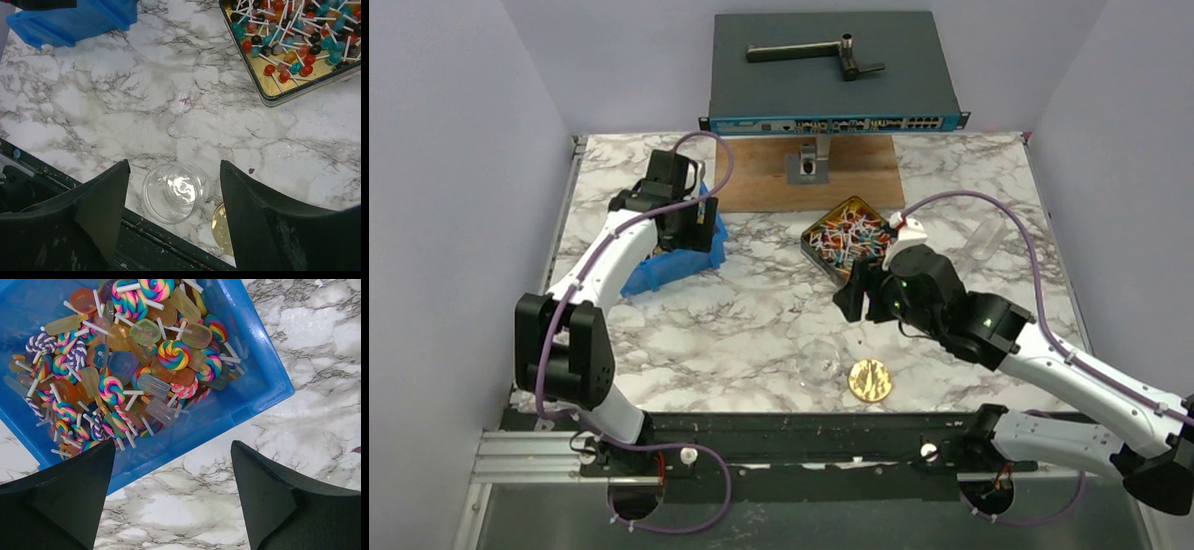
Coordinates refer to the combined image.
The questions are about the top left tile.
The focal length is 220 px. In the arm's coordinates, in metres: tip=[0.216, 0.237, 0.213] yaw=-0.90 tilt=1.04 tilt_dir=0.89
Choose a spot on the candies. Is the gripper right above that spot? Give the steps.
Candies: pixel (292, 39)
Where the gripper would land: (226, 165)
Gap right in the picture ≈ 0.103 m
Gap up in the picture ≈ 0.166 m
Picture right, in the arm's axes = (cos(yaw), sin(yaw)) = (cos(-0.90), sin(-0.90)) = (0.622, -0.783)
Picture up, in the arm's axes = (-sin(yaw), cos(yaw)) = (0.783, 0.622)
Move = gap right × picture right + gap up × picture up = 0.103 × (0.622, -0.783) + 0.166 × (0.783, 0.622) = (0.194, 0.023) m
New position = tip + move = (0.216, 0.237) + (0.194, 0.023) = (0.410, 0.260) m
Distance to move = √(0.194² + 0.023²) = 0.195 m
Lined up (within 0.02 m)? 0.195 ≥ 0.02, so no
